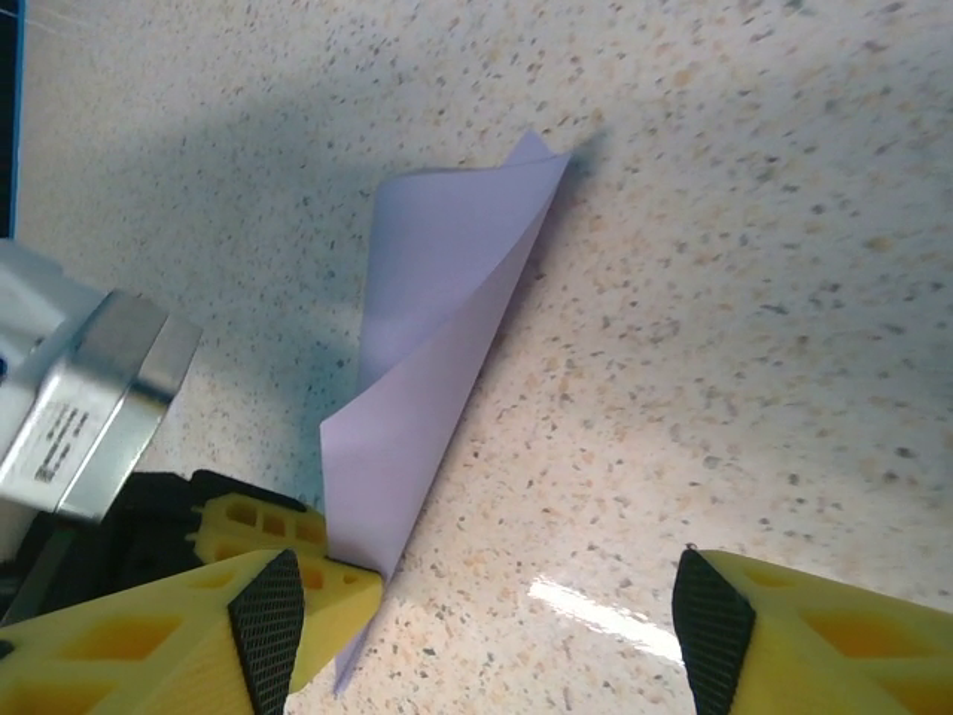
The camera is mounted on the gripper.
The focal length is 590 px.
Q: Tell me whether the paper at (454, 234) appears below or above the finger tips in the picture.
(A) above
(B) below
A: A
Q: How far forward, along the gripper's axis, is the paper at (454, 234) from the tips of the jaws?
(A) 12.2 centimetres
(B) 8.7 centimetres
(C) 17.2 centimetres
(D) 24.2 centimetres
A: A
